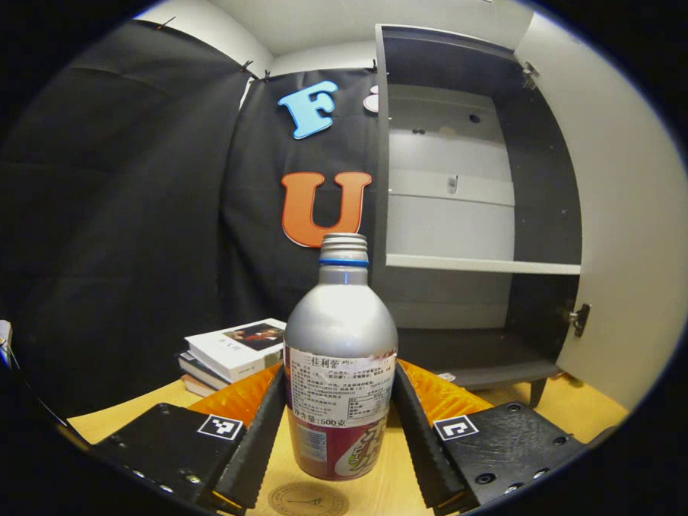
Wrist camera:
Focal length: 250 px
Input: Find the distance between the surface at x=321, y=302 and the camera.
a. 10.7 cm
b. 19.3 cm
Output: a. 10.7 cm
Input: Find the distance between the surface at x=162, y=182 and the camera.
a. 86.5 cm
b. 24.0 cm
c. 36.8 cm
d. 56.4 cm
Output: d. 56.4 cm
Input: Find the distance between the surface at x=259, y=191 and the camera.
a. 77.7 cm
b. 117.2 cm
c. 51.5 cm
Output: a. 77.7 cm
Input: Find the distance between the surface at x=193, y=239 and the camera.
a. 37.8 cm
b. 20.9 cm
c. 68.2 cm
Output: c. 68.2 cm
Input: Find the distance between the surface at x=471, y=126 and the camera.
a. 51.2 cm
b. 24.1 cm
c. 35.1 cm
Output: a. 51.2 cm
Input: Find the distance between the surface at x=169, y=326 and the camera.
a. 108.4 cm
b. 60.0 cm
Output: b. 60.0 cm
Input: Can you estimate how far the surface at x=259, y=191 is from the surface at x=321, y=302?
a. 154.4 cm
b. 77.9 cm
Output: b. 77.9 cm
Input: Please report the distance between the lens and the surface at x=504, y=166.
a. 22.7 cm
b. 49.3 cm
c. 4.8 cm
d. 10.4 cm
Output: b. 49.3 cm
